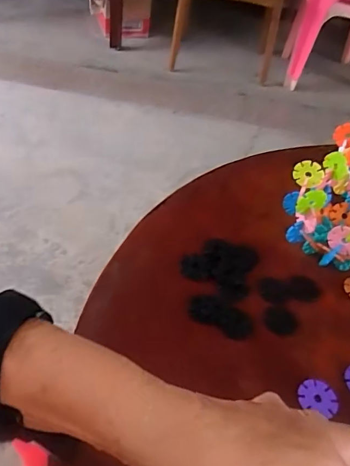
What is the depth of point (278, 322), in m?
0.420
